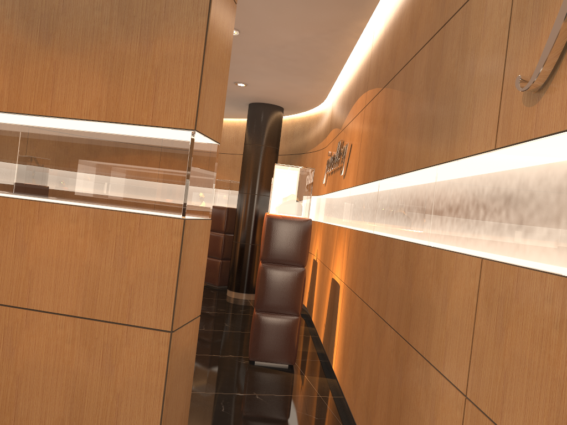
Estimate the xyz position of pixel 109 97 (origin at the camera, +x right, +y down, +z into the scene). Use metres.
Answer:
(-0.81, -0.53, 2.28)

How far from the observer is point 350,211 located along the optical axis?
4768mm

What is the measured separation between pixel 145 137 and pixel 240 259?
20.0ft

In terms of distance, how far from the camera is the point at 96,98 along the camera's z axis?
7.52ft

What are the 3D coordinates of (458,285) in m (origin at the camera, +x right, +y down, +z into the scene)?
(0.71, 0.30, 2.00)

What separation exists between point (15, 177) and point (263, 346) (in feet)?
10.1

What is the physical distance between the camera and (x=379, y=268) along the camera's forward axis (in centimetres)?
334

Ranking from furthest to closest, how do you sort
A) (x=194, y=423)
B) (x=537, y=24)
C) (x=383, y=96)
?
(x=383, y=96)
(x=194, y=423)
(x=537, y=24)

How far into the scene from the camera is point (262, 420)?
3.59m

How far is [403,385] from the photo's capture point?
253cm

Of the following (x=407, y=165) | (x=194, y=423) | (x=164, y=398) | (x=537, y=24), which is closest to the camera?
(x=537, y=24)

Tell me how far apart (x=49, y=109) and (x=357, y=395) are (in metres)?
2.72

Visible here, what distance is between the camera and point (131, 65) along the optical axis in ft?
7.44

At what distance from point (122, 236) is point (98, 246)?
0.41 feet

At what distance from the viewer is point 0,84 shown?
7.76 feet

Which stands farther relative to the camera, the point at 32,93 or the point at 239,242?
the point at 239,242

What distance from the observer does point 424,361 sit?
7.47 ft

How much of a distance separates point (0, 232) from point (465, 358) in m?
2.15

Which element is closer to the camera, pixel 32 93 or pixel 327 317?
pixel 32 93

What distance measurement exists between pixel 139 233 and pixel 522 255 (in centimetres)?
158

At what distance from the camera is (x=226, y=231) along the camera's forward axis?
904cm

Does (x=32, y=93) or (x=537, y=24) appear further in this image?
(x=32, y=93)

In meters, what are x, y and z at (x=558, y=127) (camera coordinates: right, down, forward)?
(0.79, -0.25, 1.42)
